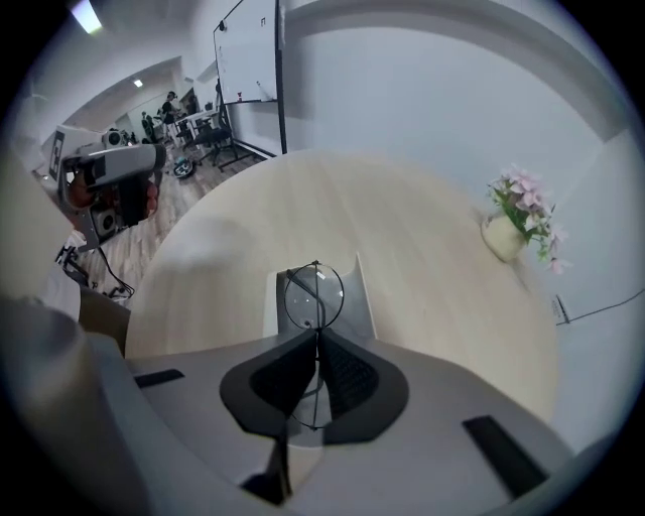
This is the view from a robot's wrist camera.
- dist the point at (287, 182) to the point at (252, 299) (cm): 22.6
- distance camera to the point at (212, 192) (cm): 25.4
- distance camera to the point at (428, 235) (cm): 22.9
